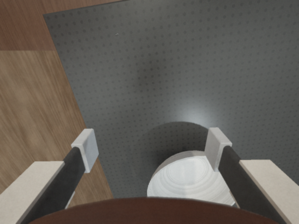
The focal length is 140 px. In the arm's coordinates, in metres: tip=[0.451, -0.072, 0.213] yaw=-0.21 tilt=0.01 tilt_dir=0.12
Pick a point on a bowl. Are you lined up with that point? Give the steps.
Bowl: at (189, 179)
Where the gripper would land: (149, 95)
Offset right in the picture ~ 0.078 m
Offset up in the picture ~ -0.174 m
Picture right, in the arm's axes = (cos(yaw), sin(yaw)) = (cos(-0.21), sin(-0.21)) = (0.978, -0.208)
Picture up, in the arm's axes = (-sin(yaw), cos(yaw)) = (0.208, 0.978)
Move = offset right * picture right + offset up * picture up = 0.078 * (0.978, -0.208) + (-0.174) * (0.208, 0.978) = (0.040, -0.186) m
New position = tip + move = (0.451, -0.072) + (0.040, -0.186) = (0.491, -0.258) m
Distance to move = sqrt(0.040**2 + (-0.186)**2) = 0.190 m
Lined up (within 0.02 m)? 0.190 >= 0.02, so no
